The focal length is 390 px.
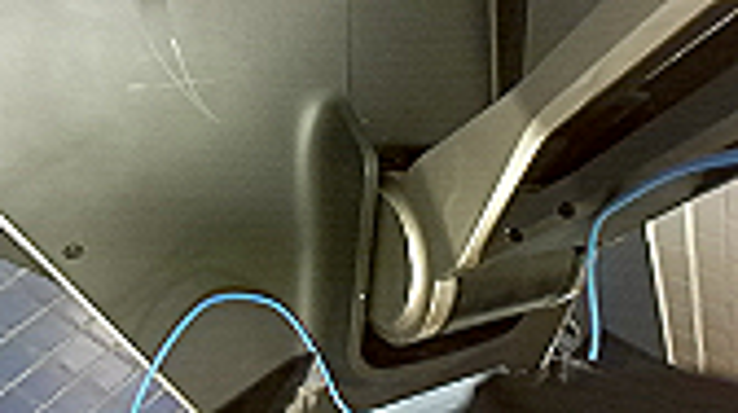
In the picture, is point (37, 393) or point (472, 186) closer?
point (472, 186)

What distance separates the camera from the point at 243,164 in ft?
0.885

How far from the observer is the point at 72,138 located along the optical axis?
21.6 cm

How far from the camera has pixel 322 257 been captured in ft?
0.965

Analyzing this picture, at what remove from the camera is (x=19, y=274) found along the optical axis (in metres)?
0.458

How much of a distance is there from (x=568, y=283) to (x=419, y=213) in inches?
5.97

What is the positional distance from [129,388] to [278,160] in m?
0.474

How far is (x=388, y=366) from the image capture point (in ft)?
1.036

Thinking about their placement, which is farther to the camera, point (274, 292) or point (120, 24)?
point (274, 292)

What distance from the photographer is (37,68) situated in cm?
20.5

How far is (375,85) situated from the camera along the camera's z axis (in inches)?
13.65

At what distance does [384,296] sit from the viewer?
0.279 meters

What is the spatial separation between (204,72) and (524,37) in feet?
0.995

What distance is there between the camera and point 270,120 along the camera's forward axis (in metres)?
0.274

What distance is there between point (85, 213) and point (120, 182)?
2.5cm

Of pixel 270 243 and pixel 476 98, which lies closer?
pixel 270 243

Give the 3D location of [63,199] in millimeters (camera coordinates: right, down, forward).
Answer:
(-166, -10, 216)

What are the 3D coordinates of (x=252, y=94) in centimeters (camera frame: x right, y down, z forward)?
(-7.5, -8.3, 26.6)

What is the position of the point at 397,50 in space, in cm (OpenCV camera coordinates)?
(3.0, -14.9, 35.1)

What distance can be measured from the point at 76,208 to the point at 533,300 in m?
0.308

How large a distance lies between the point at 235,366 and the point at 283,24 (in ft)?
0.787

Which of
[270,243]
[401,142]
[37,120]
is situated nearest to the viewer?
[37,120]

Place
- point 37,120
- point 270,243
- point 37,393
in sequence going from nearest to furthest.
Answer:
point 37,120, point 270,243, point 37,393
